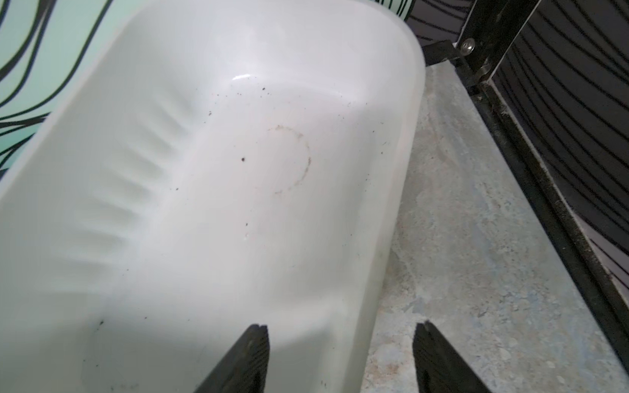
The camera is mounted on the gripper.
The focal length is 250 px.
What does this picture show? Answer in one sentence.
It shows a robot gripper's dark fingers at the rim of an empty-looking white plastic tub on a worn grey surface.
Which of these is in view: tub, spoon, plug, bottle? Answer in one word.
Tub
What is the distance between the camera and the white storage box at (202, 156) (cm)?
Along the camera's viewing axis, the white storage box at (202, 156) is 18.7 cm out.
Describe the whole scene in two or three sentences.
A large white plastic tub with rounded corners and ridges along one side sits on a worn grey surface, with small dark specks and a faint brownish ring mark inside it. Behind it are pale green and dark grey surfaces with wavy black lines, along with a dark frame. Two dark gripper fingers reach in from the bottom edge, one on either side of the tub's rim.
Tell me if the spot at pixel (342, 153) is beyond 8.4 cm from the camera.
Yes.
